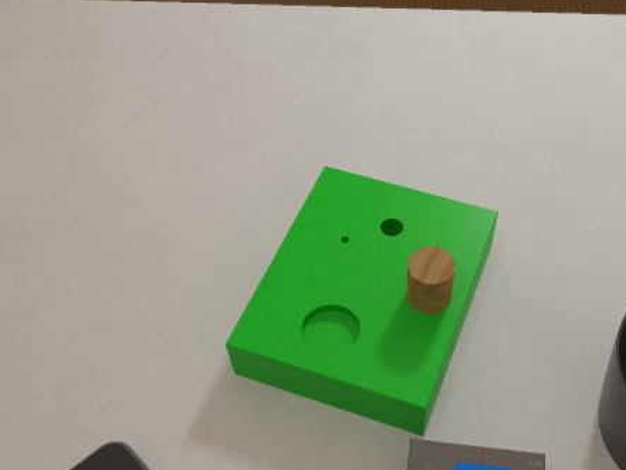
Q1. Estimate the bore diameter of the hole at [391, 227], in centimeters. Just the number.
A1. 1.3

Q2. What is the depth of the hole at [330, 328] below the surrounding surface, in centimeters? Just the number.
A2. 0.6

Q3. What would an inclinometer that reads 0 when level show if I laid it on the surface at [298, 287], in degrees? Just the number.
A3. 0

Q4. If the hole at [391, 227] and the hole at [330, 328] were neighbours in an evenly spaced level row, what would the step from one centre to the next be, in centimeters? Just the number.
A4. 7.2

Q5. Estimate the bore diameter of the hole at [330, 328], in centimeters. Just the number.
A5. 2.9

